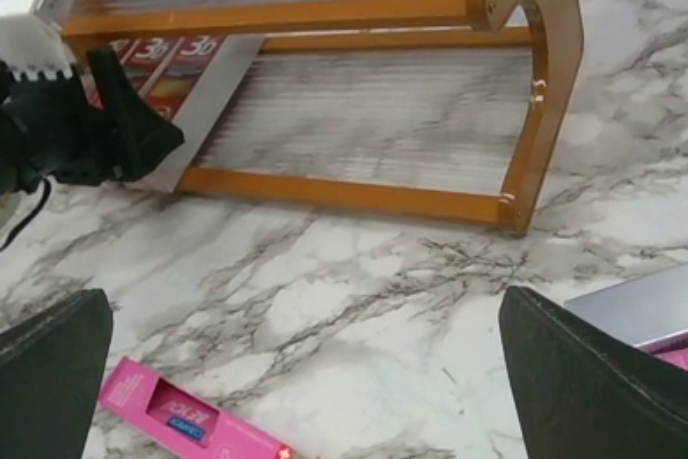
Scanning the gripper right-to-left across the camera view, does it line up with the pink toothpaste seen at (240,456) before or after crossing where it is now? After.
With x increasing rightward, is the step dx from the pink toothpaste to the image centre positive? Yes.
